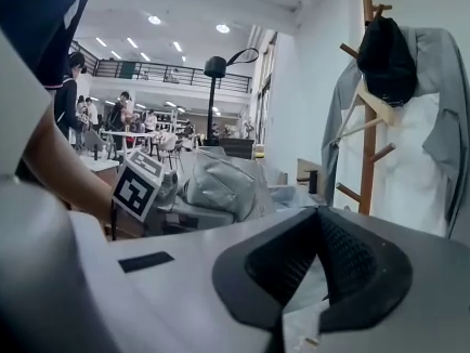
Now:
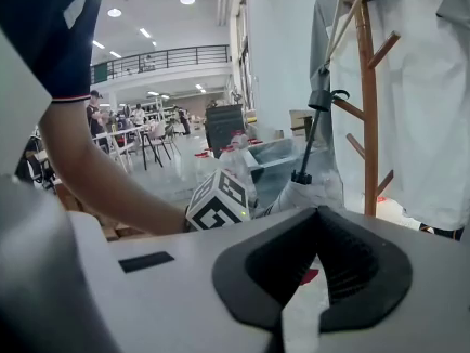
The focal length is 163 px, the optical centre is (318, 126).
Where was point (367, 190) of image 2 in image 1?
hidden
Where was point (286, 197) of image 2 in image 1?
hidden
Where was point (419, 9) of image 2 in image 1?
[416, 124]
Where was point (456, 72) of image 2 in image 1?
[431, 188]
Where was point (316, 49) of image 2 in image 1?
[331, 124]
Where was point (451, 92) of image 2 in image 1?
[424, 201]
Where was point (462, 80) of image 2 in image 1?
[434, 195]
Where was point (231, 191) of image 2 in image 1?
hidden
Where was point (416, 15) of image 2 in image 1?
[412, 129]
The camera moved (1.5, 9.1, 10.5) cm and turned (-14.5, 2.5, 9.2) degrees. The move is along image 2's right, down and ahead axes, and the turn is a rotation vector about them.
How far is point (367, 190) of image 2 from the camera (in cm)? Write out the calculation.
In image 1: hidden, so can't triangulate
Depth by eye ≈ 38.0 cm
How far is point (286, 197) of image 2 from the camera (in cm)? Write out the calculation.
In image 1: hidden, so can't triangulate
Depth by eye ≈ 24.3 cm
